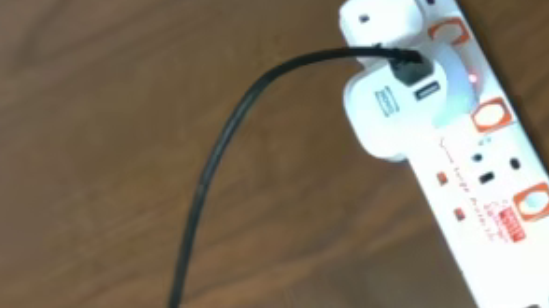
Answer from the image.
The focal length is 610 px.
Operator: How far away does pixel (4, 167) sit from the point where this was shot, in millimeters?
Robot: approximately 509 millimeters
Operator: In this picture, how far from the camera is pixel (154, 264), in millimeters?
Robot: approximately 441 millimeters
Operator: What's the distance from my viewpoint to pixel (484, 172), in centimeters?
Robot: approximately 32.2 centimeters
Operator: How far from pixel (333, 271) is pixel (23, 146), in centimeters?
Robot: approximately 26.7 centimeters
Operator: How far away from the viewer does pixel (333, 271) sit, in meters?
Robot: approximately 0.383 meters
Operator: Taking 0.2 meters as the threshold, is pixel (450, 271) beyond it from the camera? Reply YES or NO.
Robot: YES
